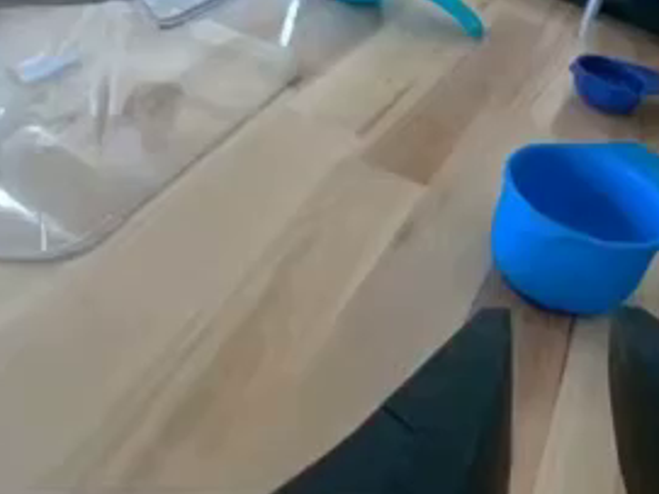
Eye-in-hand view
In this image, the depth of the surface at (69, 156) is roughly 0.36 metres.
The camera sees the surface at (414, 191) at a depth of 0.39 metres.
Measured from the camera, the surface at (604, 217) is 0.35 metres away.
